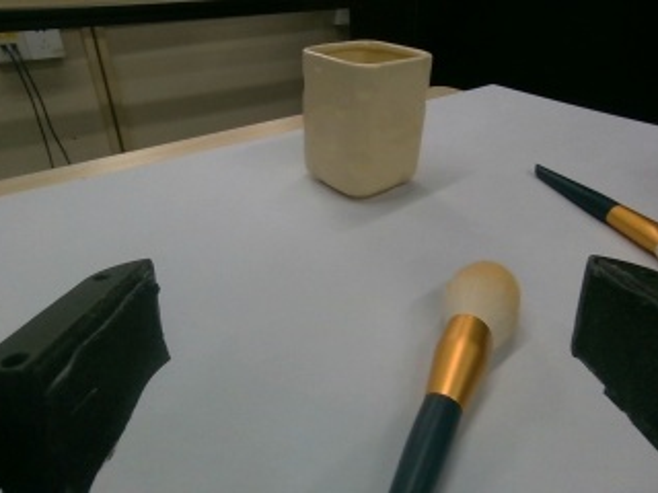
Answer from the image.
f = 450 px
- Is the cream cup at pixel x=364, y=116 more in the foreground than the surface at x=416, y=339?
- No.
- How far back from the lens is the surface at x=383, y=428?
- Somewhere near 19.6cm.
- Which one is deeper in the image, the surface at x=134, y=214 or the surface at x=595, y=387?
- The surface at x=134, y=214 is deeper.
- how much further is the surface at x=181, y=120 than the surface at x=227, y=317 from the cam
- About 127.7cm further away.
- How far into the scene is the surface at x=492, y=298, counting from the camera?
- 21.8cm from the camera.
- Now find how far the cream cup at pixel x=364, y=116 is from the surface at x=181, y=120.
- Estimated: 136.1cm.
